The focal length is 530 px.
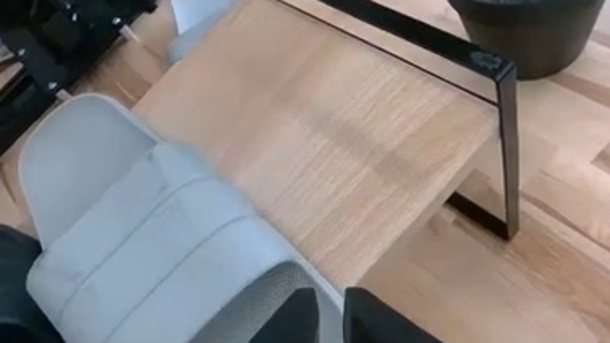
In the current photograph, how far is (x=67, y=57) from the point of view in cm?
62.5

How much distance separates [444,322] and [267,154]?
17.2cm

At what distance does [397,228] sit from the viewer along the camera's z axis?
9.08 inches

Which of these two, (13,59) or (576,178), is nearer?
(576,178)

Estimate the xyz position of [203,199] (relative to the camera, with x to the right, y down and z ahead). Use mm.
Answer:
(-39, 11, 201)

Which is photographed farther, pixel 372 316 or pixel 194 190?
pixel 194 190

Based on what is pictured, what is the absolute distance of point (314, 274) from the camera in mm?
204

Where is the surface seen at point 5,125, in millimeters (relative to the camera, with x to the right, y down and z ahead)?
(-356, -55, 613)

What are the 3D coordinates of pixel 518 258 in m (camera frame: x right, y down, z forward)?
(0.142, 0.058, 0.351)

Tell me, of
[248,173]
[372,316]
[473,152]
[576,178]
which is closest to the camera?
[372,316]

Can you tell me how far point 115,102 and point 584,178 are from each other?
1.009 ft

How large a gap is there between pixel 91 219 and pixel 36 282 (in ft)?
0.12

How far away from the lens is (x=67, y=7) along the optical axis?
23.87 inches

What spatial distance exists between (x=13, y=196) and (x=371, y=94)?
47.9 cm

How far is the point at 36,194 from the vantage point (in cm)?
28.4

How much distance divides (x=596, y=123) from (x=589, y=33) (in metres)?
0.07

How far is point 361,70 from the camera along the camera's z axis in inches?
10.96

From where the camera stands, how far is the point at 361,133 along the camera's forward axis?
0.26 meters

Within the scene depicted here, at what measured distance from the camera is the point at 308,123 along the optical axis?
275 mm

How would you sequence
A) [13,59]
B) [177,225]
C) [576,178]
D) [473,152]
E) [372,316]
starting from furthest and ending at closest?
[13,59], [576,178], [473,152], [177,225], [372,316]

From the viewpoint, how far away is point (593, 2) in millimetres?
342

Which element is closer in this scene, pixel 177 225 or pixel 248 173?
pixel 177 225
